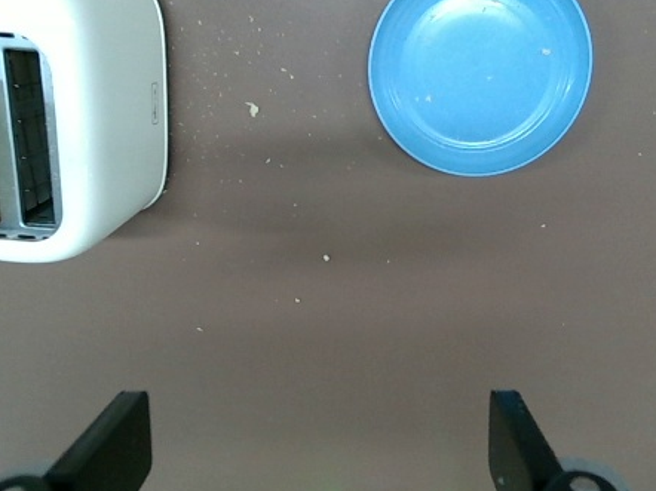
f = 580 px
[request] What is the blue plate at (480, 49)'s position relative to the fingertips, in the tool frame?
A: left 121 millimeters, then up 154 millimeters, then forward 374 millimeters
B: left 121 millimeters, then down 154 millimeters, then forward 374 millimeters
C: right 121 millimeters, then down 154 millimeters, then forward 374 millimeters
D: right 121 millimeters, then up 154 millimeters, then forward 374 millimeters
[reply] D
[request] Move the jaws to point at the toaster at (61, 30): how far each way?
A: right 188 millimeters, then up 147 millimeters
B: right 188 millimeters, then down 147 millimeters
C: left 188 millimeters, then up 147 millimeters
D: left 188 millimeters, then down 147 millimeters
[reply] C
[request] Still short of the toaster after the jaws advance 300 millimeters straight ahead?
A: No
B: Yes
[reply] A
